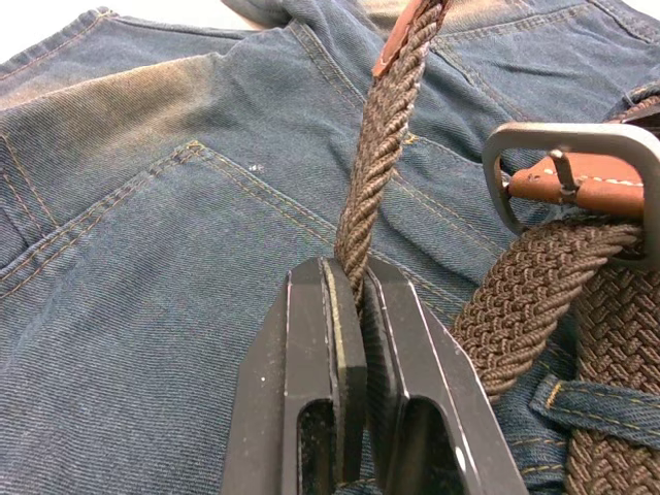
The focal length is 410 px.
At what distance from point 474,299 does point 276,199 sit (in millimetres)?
111

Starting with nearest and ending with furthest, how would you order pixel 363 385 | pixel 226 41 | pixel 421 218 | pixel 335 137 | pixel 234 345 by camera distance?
pixel 363 385 → pixel 234 345 → pixel 421 218 → pixel 335 137 → pixel 226 41

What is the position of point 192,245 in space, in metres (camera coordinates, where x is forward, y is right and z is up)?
(0.175, -0.058, 0.001)

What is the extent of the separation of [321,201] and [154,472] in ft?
0.409

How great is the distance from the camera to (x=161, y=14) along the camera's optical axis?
1.136 feet

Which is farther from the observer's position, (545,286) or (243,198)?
(243,198)

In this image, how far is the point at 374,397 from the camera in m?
0.067

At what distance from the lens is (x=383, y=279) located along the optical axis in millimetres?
78

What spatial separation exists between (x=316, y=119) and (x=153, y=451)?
0.596 ft

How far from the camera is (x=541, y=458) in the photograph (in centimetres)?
11.3

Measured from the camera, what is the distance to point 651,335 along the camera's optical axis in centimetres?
10.4

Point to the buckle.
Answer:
(578, 133)

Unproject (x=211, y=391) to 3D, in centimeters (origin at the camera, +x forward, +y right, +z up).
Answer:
(13.3, -3.8, -4.7)

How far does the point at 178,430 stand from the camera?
0.126 metres

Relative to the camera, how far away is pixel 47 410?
130 millimetres

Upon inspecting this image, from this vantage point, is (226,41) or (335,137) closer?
(335,137)

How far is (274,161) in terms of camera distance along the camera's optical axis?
211 mm

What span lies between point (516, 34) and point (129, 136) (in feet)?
0.932
